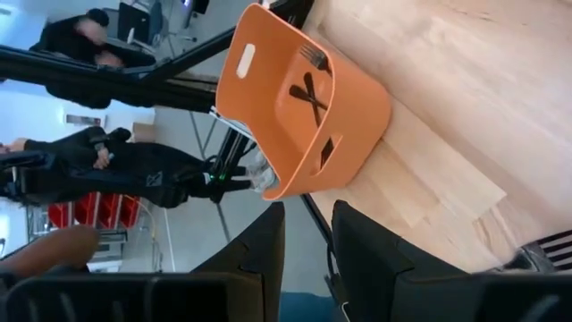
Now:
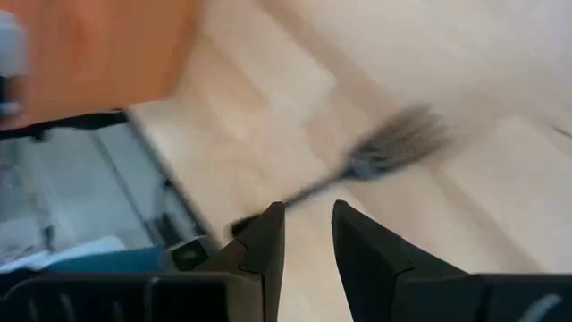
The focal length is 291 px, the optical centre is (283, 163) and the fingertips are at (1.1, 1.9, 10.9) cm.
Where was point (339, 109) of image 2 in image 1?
[509, 216]
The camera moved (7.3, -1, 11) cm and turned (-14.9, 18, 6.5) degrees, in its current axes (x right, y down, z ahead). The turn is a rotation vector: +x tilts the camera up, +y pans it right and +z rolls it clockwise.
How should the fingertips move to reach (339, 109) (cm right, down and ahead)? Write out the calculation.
In image 1: (509, 216)
Lens distortion: too large to triangulate
Depth by eye ≈ 18.9 cm
Right of the camera = (x - centre x) · depth / focal length = (339 - 283) · 18.9 / 291 = 3.6 cm
Down from the camera = (y - centre y) · depth / focal length = (109 - 163) · 18.9 / 291 = -3.5 cm
From the fingertips = (right, down, depth) - fingertips = (3.6, -3.5, 18.9) - (1.1, 1.9, 10.9) = (2.5, -5.4, 8.0) cm
Between the fingers? no
